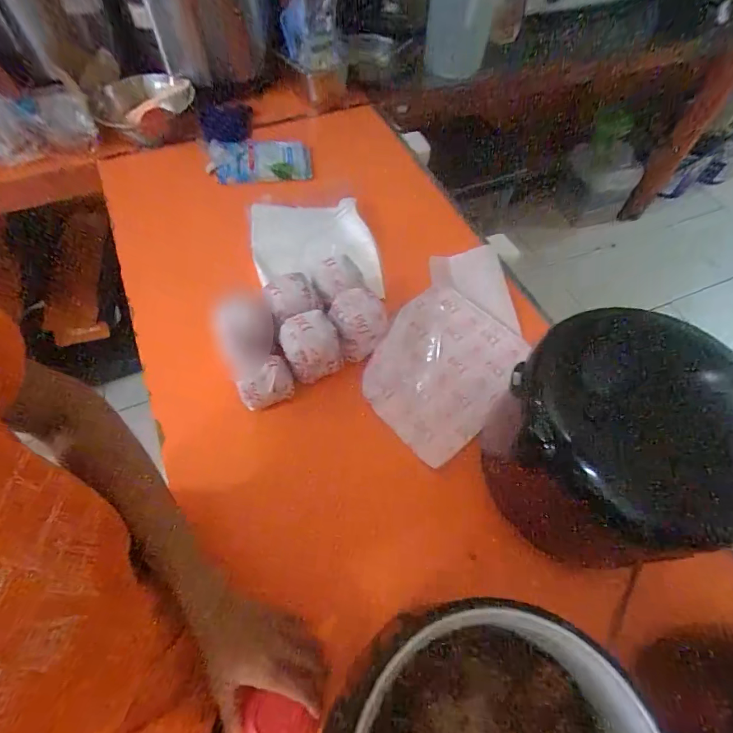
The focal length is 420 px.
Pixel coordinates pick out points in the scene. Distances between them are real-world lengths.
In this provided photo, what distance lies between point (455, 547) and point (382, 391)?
24.8 cm

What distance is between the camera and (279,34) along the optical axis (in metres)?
0.924

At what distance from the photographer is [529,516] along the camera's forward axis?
1.809 ft

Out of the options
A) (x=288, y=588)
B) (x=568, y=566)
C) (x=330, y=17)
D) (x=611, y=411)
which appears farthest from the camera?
(x=330, y=17)

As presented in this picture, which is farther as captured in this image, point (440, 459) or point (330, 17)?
point (330, 17)

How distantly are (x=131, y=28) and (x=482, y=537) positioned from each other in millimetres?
1197

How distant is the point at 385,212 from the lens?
113.6 centimetres

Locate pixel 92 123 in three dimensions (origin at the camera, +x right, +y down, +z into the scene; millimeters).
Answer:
(-578, -513, 878)

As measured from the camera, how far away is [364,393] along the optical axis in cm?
65.7

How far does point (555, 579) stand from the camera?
53.1 centimetres

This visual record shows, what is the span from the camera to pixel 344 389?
0.658 meters

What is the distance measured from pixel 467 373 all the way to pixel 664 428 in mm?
295

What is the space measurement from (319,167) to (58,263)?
2.165 feet

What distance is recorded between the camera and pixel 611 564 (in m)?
0.504

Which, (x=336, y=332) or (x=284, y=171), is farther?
(x=284, y=171)

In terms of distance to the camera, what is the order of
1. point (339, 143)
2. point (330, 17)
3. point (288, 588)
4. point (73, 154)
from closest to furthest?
point (288, 588), point (330, 17), point (73, 154), point (339, 143)

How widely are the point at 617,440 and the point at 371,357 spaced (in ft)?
1.136

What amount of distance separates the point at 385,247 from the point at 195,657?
3.252 feet

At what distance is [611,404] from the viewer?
18.71 inches

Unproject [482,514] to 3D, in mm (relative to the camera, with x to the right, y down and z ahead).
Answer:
(162, 205, 579)

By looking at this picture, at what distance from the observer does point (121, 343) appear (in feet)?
3.252

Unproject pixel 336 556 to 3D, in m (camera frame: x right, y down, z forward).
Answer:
(-0.044, 0.277, 0.607)
